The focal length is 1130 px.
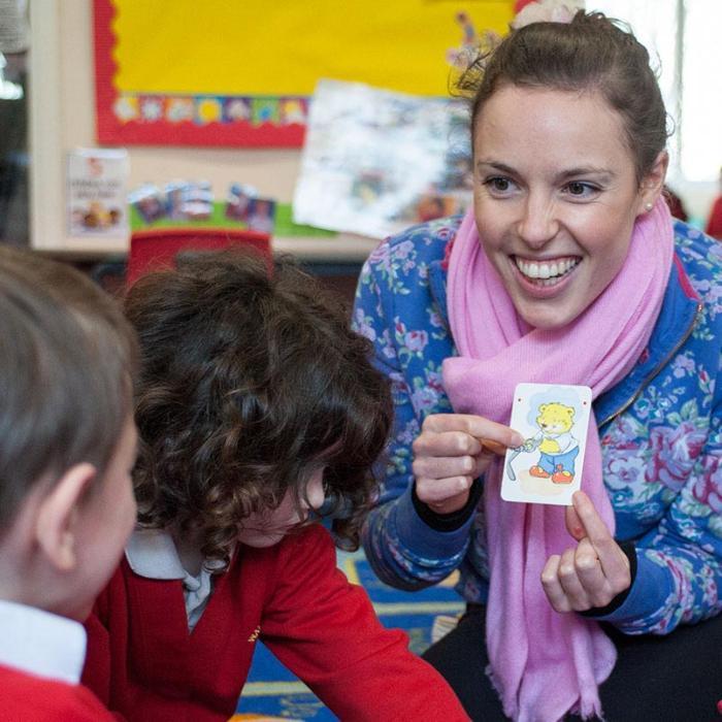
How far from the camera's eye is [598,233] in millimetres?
1460

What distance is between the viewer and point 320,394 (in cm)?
124

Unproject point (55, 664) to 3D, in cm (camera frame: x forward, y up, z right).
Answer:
(84, -23, -23)

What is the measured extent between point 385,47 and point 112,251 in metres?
1.03

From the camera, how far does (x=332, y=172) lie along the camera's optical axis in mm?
3451

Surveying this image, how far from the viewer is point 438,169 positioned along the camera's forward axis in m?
3.51

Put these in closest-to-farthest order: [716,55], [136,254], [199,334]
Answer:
[199,334] → [136,254] → [716,55]

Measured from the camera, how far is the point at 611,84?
1.45 m

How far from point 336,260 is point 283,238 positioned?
0.19m

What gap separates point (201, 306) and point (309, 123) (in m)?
2.27

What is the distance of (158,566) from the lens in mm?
1271

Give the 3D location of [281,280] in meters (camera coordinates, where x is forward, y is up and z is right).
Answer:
(1.34, 0.10, -0.09)

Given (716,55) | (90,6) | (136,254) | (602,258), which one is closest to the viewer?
(602,258)

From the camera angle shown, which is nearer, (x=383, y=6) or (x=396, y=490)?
(x=396, y=490)

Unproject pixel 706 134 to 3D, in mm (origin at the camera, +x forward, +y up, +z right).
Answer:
(4387, 879, 1339)

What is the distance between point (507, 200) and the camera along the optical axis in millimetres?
1506

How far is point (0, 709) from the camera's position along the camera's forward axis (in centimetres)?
78

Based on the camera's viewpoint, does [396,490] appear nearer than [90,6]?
Yes

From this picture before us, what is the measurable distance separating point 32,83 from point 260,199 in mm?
746

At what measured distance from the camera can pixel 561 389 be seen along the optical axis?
1.48m

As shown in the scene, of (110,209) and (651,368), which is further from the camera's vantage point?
(110,209)

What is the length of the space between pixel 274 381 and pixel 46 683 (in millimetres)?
479

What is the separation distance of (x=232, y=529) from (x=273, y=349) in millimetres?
202
